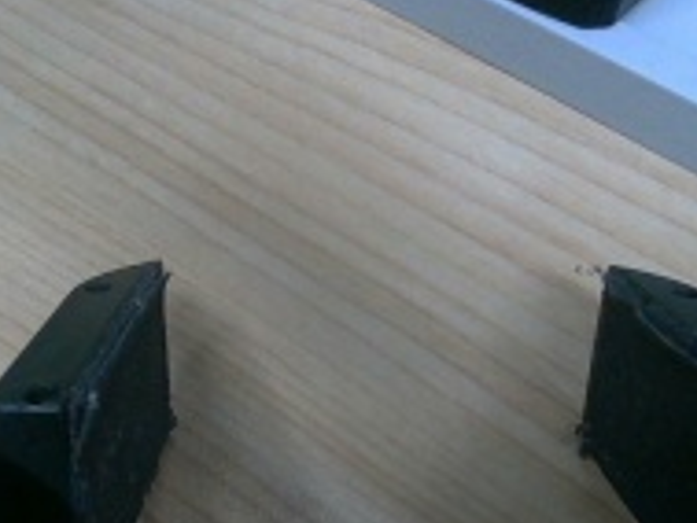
Let me know the depth of the surface at (529, 359).
[1] 6.1 centimeters
[2] 11.3 centimeters
[3] 3.3 centimeters
2

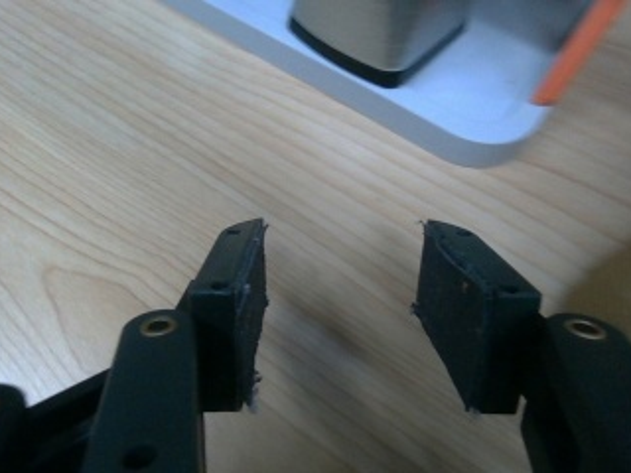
Let me know the depth of the surface at (375, 81).
[1] 27.3 centimeters
[2] 14.6 centimeters
2

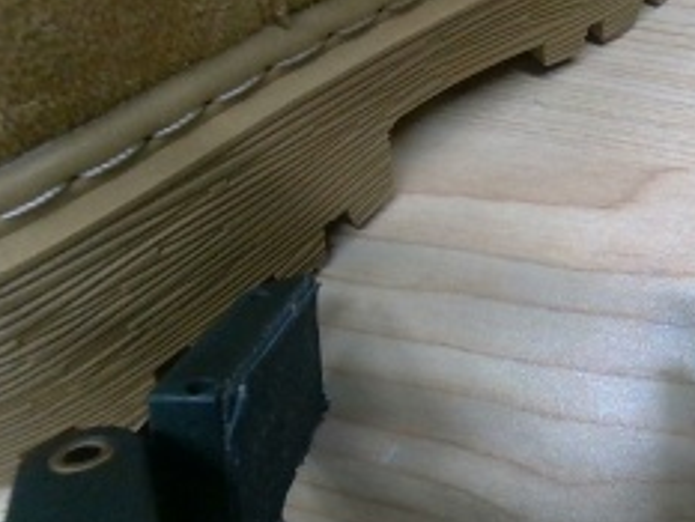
Let me know the depth of the surface at (586, 496).
[1] 43.0 centimeters
[2] 9.2 centimeters
[3] 19.9 centimeters
2

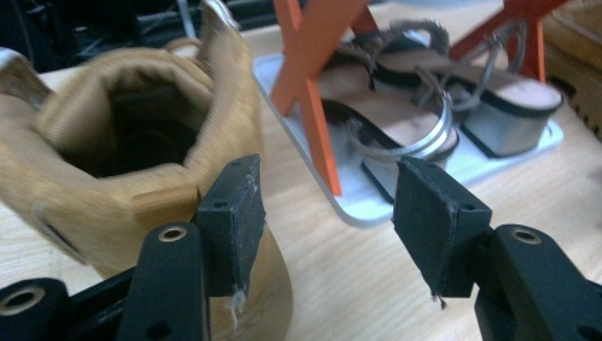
Let me know the depth of the surface at (60, 40).
[1] 113.7 centimeters
[2] 35.3 centimeters
[3] 63.4 centimeters
1

